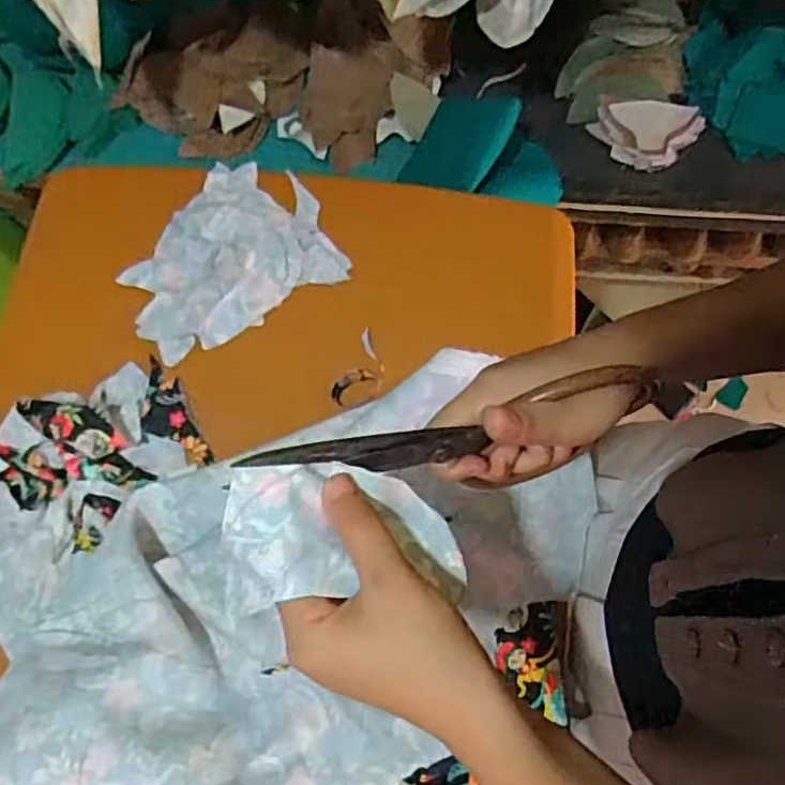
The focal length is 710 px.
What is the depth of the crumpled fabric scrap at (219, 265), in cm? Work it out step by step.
Endpoints: (136, 334), (326, 235)
Real span ~ 18.4 cm
Span in pixels = sqrt((326 - 136)**2 + (334 - 235)**2) = 214 px
Depth = focal length * real span / span in pixels = 710 * 18.4 / 214 = 61.0 cm
